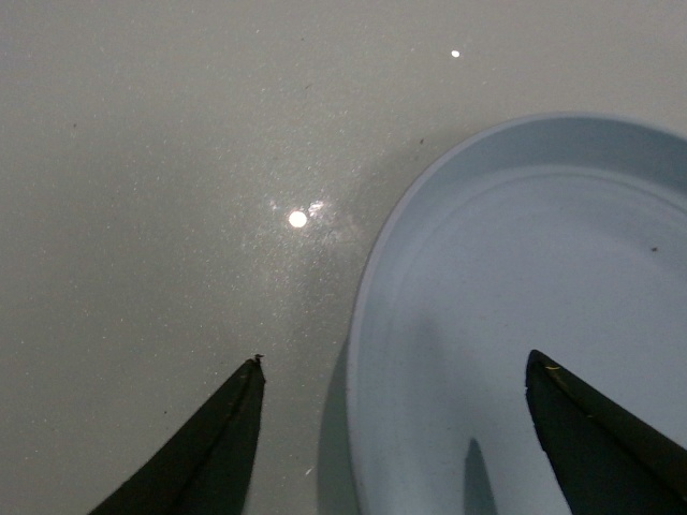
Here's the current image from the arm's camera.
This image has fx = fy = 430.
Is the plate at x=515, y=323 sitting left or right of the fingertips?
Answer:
right
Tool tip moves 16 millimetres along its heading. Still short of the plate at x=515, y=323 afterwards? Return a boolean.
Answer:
True
